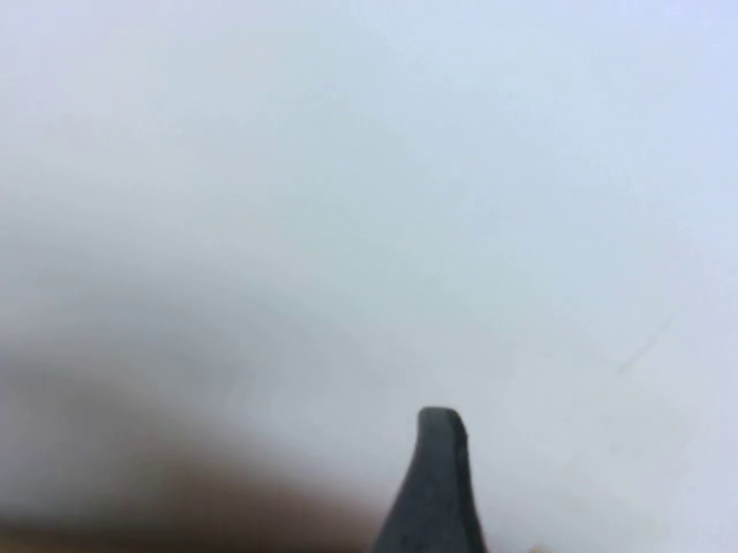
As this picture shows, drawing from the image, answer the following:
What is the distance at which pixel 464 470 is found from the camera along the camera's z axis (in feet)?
0.29

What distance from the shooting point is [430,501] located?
8.2 centimetres

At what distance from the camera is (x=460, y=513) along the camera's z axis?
80mm

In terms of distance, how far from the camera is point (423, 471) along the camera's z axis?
8.9 cm

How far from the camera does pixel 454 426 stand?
103 millimetres
